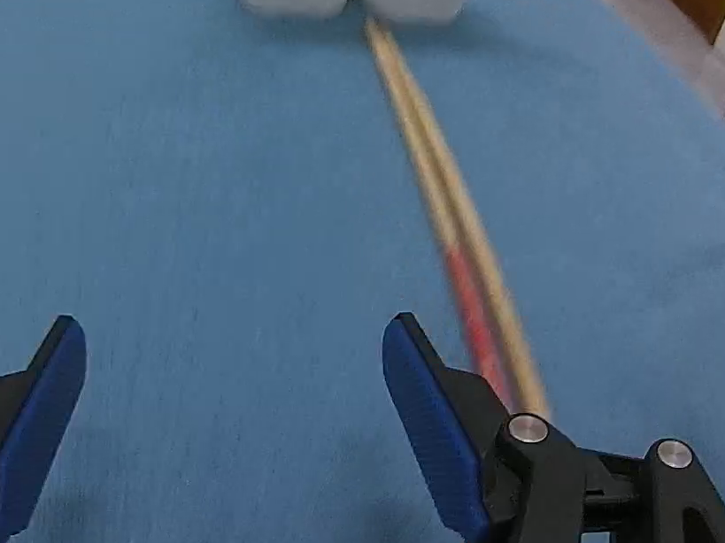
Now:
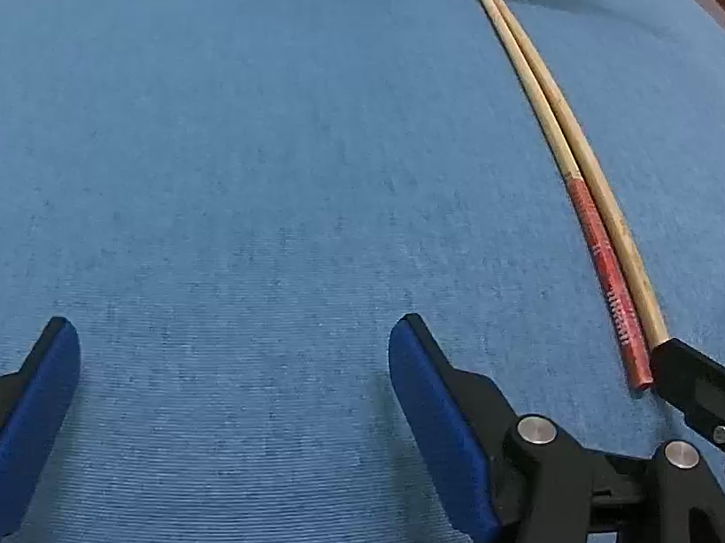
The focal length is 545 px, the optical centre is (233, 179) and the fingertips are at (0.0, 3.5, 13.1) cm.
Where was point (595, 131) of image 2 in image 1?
[485, 189]
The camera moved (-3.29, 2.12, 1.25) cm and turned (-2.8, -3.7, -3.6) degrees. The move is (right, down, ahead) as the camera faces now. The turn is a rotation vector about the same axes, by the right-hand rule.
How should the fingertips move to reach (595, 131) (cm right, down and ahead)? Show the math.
Match in image 1: (485, 189)
Lens distortion: too large to triangulate
Estimated depth ~ 19.1 cm
Right of the camera ~ 15.2 cm
Down from the camera ~ -2.0 cm
Offset = (right, down, depth) - fingertips = (15.2, -2.0, 19.1) - (0.0, 3.5, 13.1) = (15.2, -5.5, 6.0) cm
If I closed now, would that point be between the fingertips? no
